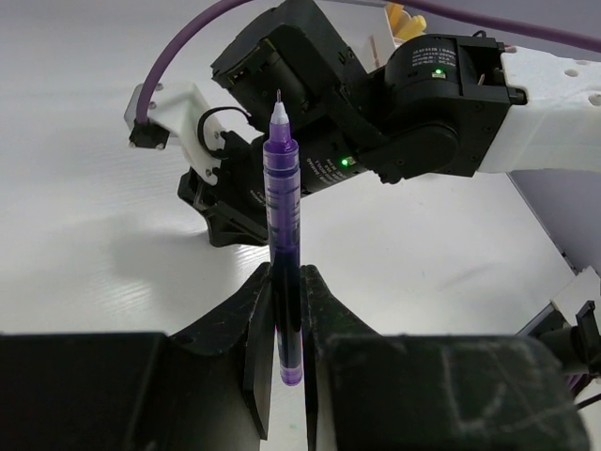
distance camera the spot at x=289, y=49 19.8 cm
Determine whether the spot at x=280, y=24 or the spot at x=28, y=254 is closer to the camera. The spot at x=280, y=24
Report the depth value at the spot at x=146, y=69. 45.5 cm
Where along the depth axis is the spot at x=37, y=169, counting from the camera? 34.6 cm
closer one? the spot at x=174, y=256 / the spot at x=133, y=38 The spot at x=174, y=256
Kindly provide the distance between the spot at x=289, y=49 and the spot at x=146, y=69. 33.6 cm
